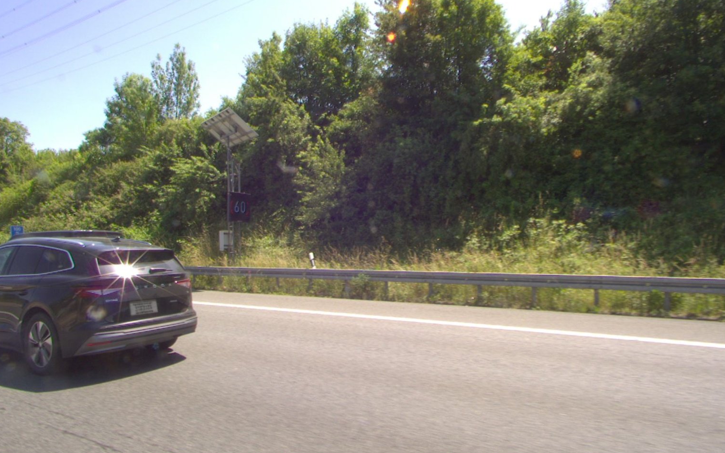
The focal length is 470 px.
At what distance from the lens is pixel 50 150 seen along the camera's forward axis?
4505cm

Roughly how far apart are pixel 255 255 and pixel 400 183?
6.51 m

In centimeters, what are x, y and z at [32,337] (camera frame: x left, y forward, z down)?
(397, 535, 128)

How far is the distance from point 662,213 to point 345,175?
10854mm

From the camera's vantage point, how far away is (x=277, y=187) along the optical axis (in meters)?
22.9

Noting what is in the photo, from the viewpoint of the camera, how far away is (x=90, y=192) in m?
30.4

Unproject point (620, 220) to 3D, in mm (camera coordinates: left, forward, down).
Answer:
(-7863, 14954, -158)

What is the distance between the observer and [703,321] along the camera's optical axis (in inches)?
392

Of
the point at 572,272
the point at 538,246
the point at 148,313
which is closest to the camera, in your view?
the point at 148,313

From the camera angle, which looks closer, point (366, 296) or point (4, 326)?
point (4, 326)

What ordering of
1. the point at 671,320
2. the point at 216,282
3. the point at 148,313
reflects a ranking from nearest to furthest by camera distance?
1. the point at 148,313
2. the point at 671,320
3. the point at 216,282

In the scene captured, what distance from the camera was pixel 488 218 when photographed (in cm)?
1730

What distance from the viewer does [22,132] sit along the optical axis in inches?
1846

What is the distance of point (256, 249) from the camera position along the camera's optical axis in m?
19.8

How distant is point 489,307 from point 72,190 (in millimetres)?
31162

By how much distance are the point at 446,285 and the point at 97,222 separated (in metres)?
21.2

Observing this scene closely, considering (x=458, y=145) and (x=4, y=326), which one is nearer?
(x=4, y=326)

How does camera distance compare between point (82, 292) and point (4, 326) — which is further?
point (4, 326)

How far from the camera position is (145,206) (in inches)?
996

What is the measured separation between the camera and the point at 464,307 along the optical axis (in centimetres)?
1161

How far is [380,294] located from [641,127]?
10438 millimetres

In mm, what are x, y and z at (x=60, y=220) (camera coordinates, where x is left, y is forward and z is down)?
(18408, 27532, -380)

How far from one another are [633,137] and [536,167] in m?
3.16
